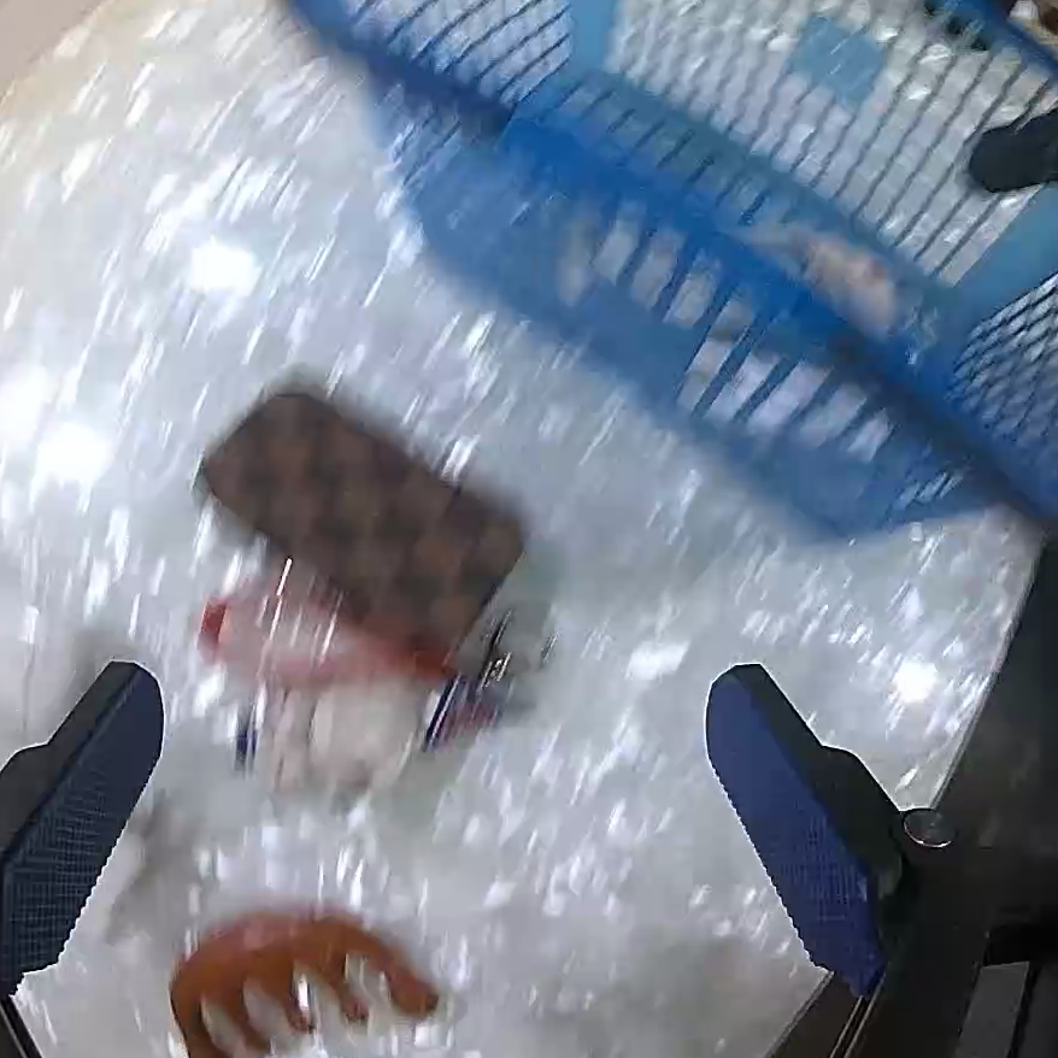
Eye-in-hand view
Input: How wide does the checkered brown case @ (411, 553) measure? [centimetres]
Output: Approximately 5 cm
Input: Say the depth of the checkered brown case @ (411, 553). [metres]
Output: Approximately 0.22 m
